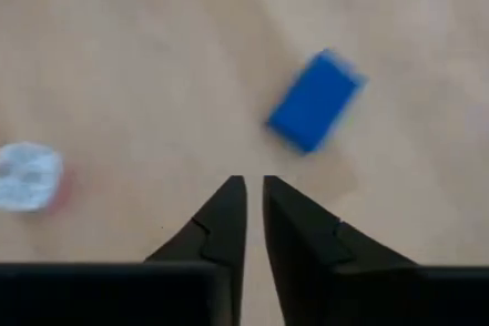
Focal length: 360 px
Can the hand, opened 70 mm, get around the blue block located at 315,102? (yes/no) Yes
